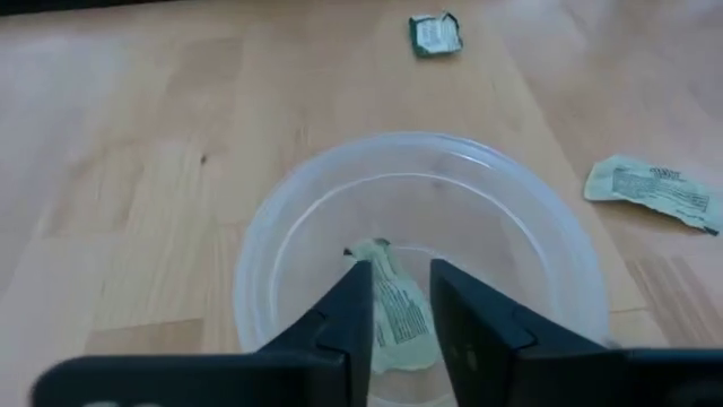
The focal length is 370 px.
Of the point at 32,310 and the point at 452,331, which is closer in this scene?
the point at 452,331

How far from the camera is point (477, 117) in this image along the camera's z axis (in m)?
0.22

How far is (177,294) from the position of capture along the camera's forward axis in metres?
0.16

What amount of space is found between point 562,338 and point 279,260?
8.0 centimetres

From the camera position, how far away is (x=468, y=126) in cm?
21.8

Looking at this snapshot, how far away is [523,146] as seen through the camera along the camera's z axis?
20.8 cm

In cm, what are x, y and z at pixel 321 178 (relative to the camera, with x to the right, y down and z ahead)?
(-1.5, -1.0, 13.0)

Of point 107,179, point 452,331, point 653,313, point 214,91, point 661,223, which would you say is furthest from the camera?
point 214,91

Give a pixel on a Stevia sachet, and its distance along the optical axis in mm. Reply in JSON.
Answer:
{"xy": [395, 317], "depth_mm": 128}

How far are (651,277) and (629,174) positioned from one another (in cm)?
5.8

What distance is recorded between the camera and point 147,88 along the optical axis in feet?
0.81

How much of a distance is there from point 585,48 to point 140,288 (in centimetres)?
31.7

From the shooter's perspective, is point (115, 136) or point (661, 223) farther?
point (115, 136)

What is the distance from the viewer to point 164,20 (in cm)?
29.8

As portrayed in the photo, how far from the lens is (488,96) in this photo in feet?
0.77

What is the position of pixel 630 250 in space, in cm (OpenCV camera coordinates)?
(12.4, 2.0, 16.8)

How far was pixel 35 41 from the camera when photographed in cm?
28.6

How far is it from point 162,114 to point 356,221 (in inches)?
6.73
